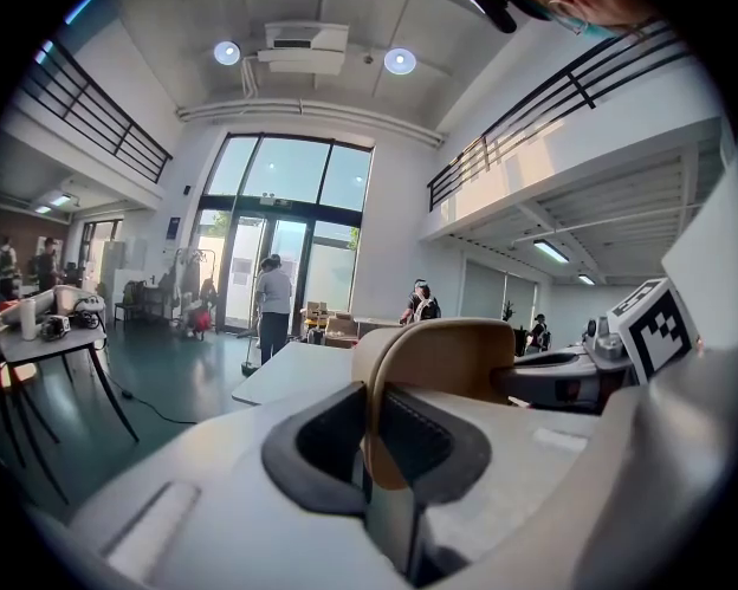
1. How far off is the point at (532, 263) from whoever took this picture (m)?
~3.63 meters
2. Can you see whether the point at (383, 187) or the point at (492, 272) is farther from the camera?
the point at (492, 272)
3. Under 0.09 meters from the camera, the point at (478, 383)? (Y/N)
N
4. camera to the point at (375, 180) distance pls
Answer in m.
~3.11 meters
